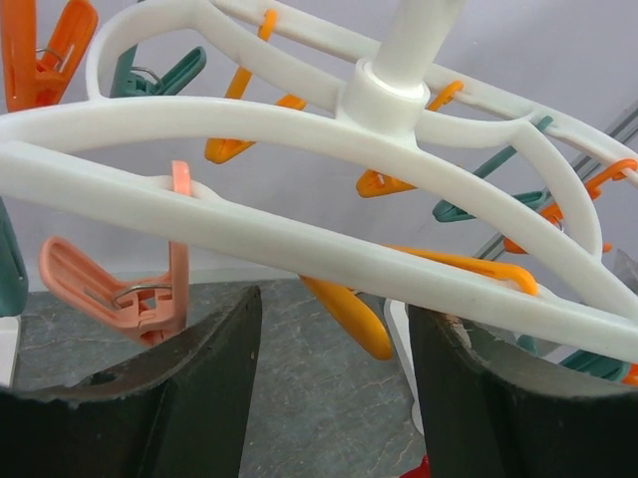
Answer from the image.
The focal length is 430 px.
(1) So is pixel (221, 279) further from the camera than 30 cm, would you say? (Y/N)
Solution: Y
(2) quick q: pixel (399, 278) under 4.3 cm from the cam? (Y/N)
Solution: N
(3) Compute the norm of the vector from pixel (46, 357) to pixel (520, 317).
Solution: 51.1 cm
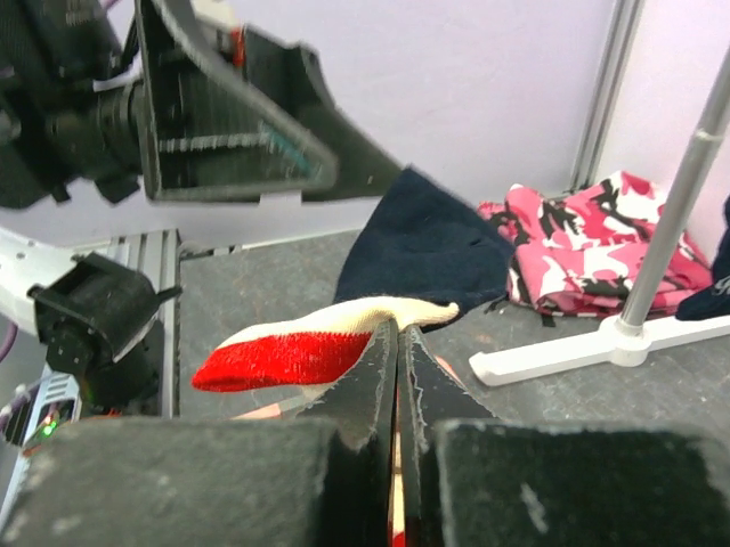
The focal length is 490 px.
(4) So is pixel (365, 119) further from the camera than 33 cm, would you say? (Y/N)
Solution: Y
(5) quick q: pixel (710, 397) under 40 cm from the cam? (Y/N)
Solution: N
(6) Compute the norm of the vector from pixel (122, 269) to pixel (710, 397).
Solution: 59.2 cm
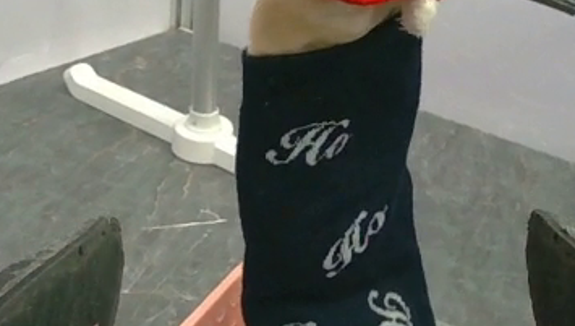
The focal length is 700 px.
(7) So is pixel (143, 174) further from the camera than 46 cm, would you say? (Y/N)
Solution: Y
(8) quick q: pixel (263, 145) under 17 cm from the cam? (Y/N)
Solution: N
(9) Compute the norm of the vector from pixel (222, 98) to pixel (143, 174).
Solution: 19.0 cm
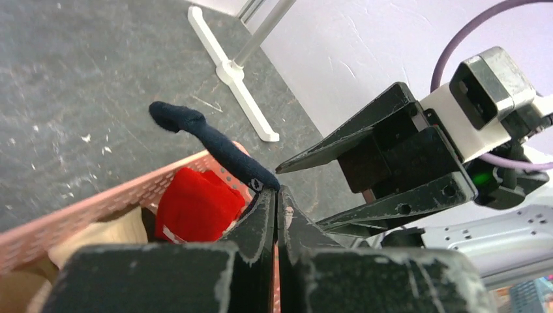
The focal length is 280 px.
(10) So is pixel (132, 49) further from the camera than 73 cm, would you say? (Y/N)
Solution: N
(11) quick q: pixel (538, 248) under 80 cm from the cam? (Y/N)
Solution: Y
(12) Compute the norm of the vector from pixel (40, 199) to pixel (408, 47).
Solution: 77.8 cm
